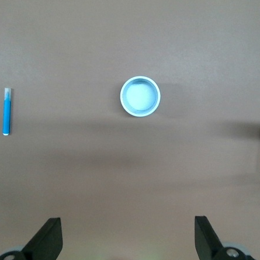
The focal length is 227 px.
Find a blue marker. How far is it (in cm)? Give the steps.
Position in the image: (6, 111)
Opposite edges: (6, 135), (8, 88)
Apparent span = sqrt((8 - 6)^2 + (135 - 88)^2) = 47 px
Real span ≈ 13.1 cm
Distance = focal length * real span / apparent span = 227 * 13.1 / 47 = 63.3 cm
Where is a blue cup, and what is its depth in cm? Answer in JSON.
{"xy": [140, 96], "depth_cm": 59.5}
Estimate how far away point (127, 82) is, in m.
0.503
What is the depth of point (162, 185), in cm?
64.8
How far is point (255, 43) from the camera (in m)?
0.560
